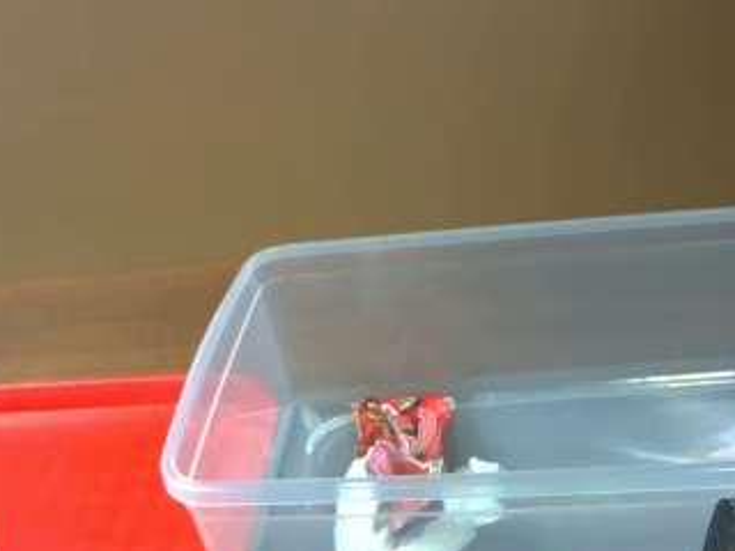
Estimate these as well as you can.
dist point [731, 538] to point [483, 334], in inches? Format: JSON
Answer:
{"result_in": 12.2}
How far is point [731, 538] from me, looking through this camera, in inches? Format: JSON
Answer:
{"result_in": 3.6}
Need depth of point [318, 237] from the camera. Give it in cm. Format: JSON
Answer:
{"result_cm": 62.7}
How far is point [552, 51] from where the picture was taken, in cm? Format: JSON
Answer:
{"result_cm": 56.0}
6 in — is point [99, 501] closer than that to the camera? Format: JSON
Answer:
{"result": false}
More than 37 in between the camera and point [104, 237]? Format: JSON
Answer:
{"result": false}
